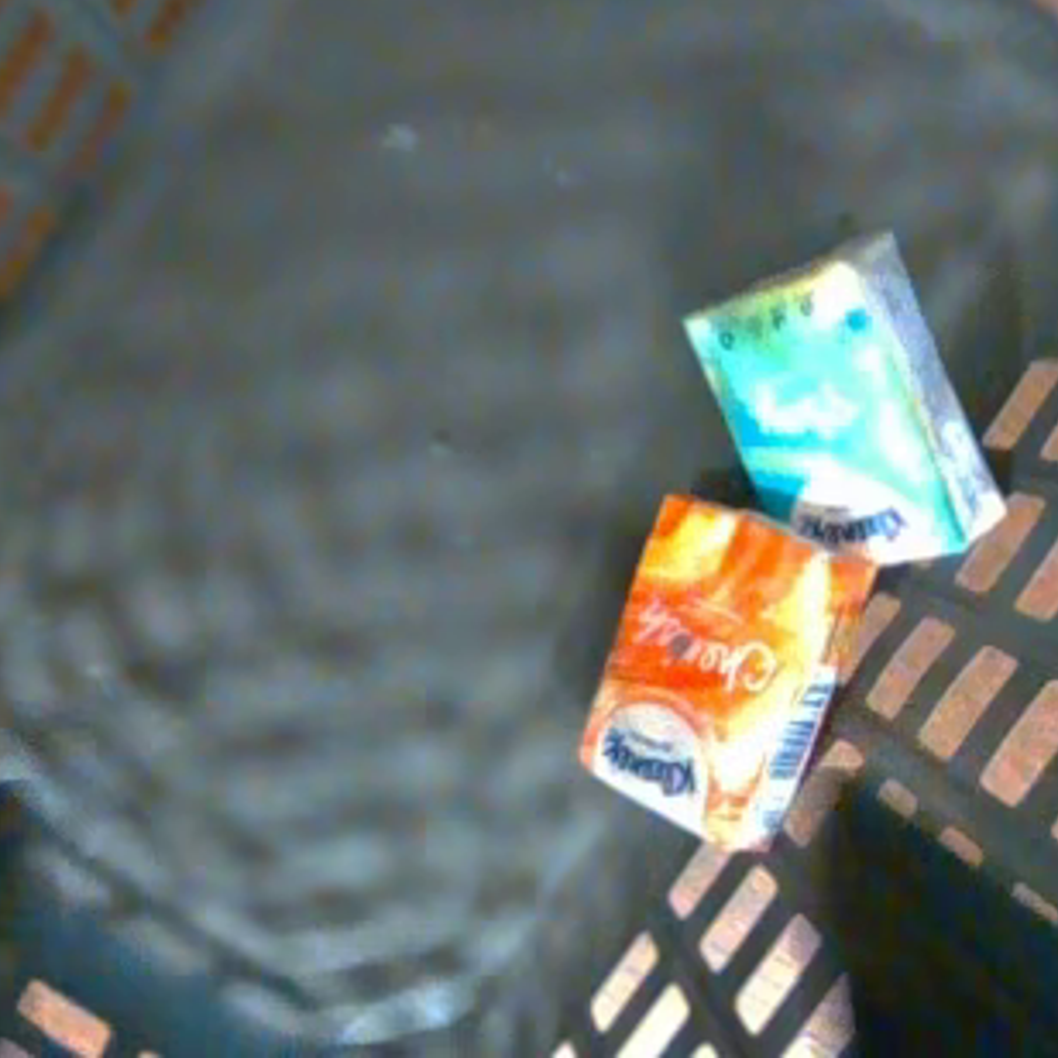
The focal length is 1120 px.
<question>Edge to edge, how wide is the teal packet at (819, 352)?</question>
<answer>The teal packet at (819, 352): about 5.1 centimetres.</answer>
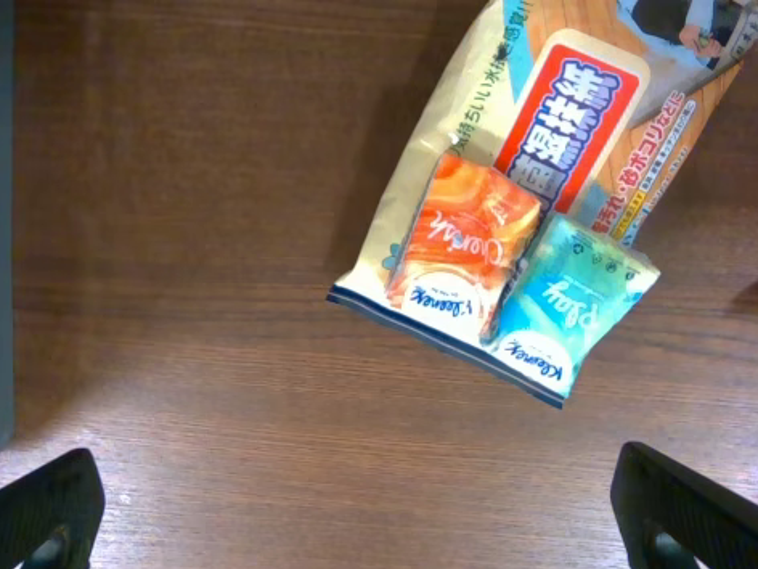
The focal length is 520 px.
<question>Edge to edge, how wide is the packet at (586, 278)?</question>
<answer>The packet at (586, 278): about 4.5 centimetres.</answer>
